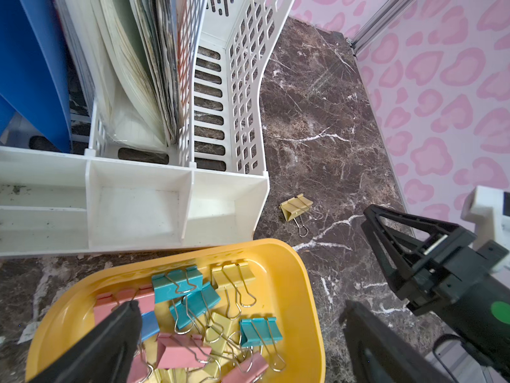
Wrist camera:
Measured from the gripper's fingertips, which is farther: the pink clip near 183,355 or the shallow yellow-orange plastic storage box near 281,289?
the shallow yellow-orange plastic storage box
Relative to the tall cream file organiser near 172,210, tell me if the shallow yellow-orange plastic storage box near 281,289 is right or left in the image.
right
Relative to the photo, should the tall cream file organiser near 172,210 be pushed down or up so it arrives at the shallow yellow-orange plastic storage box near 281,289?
down
